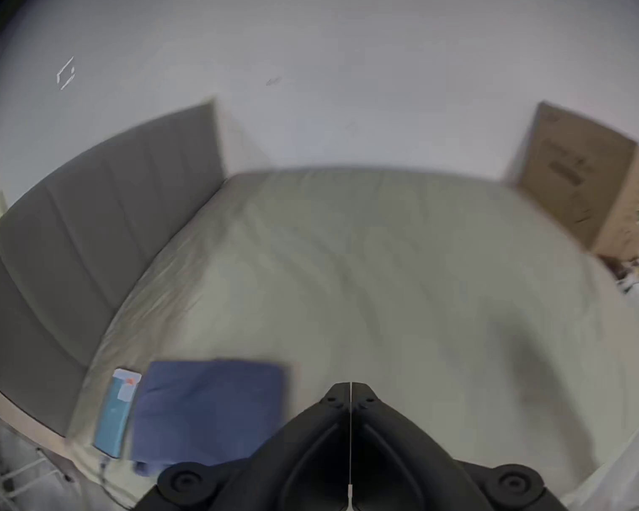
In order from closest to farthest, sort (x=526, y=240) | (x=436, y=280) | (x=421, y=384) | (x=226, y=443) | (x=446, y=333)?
(x=226, y=443) < (x=421, y=384) < (x=446, y=333) < (x=436, y=280) < (x=526, y=240)

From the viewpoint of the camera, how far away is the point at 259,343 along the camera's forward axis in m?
0.362

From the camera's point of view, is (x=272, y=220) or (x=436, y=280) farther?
(x=272, y=220)

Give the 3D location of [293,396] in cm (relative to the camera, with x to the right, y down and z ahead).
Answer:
(-4.1, 19.2, 29.0)

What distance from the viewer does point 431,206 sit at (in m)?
0.702

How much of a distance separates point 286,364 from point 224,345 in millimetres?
115

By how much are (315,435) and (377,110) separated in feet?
3.583

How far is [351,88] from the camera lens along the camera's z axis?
2.755 ft

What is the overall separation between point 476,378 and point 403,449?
1.093ft

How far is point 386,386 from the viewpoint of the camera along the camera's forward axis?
0.954 ft

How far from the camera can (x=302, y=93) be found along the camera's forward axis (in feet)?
2.844

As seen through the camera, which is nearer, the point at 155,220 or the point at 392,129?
the point at 155,220

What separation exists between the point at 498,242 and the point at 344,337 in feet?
1.736

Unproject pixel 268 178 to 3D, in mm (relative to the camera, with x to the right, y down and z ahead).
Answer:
(-216, -321, 959)

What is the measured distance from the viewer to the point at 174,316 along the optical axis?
416mm

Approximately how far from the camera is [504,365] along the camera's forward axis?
0.280 meters

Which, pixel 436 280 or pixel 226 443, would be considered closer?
pixel 226 443

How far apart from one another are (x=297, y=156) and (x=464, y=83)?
823mm

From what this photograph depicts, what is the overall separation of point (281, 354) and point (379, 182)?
28.75 inches

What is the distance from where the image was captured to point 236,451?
22.7cm

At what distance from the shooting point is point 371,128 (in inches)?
36.97

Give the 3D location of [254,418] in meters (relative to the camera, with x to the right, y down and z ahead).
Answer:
(-0.095, 0.214, 0.265)

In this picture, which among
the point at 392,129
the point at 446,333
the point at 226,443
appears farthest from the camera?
the point at 392,129
